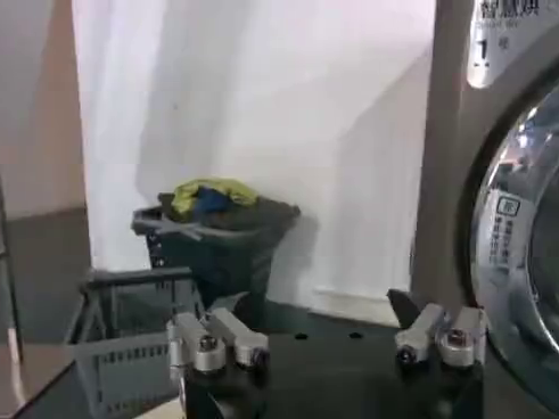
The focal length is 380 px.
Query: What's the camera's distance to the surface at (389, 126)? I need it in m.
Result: 1.21 meters
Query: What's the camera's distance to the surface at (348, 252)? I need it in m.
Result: 1.36 meters
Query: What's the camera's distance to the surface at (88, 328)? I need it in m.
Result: 0.94 meters
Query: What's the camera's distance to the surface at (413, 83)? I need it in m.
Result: 1.16 meters
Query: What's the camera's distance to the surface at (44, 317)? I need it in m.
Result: 1.53 meters
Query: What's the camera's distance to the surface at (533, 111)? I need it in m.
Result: 0.42 meters
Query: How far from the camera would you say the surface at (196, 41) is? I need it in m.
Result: 1.41 meters
